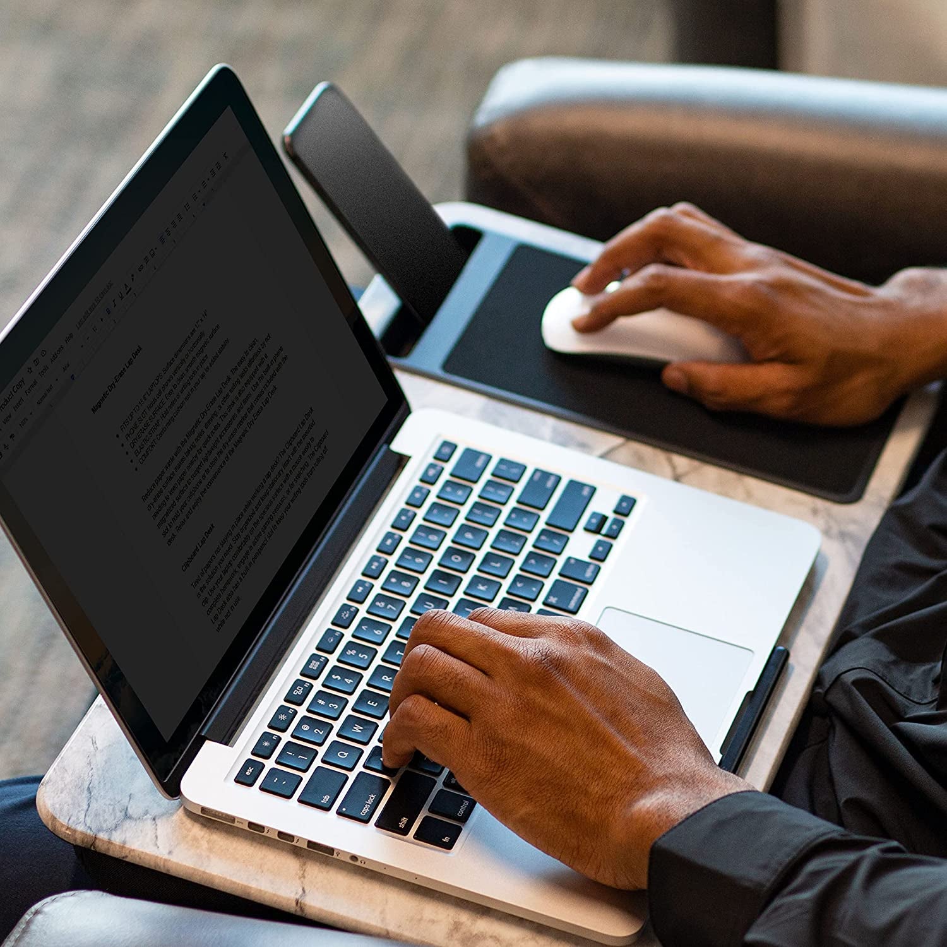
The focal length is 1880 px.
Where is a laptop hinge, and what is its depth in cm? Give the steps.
Location: (305, 593)
Endpoints: (211, 738), (405, 414)
Apparent size = √((405 - 211)² + (738 - 414)²) = 378 px
True size ≈ 17.6 cm
Depth = focal length · true size / apparent size = 1880 · 17.6 / 378 = 87.5 cm
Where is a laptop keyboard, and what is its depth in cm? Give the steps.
Location: (377, 617)
Endpoints: (303, 804), (539, 469)
Apparent size = √((539 - 303)² + (804 - 469)²) = 410 px
True size ≈ 19.3 cm
Depth = focal length · true size / apparent size = 1880 · 19.3 / 410 = 88.5 cm
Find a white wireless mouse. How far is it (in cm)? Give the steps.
Location: (636, 334)
Endpoints: (543, 321), (744, 350)
Apparent size = √((744 - 543)² + (350 - 321)²) = 203 px
True size ≈ 10.7 cm
Depth = focal length · true size / apparent size = 1880 · 10.7 / 203 = 99.1 cm
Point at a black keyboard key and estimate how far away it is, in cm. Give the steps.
Location: (405, 803)
Endpoints: (386, 831), (423, 776)
Apparent size = √((423 - 386)² + (831 - 776)²) = 66 px
True size ≈ 2.9 cm
Depth = focal length · true size / apparent size = 1880 · 2.9 / 66 = 82.6 cm
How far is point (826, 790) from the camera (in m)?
0.871
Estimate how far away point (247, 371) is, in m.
0.845
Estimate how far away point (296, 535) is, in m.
0.876
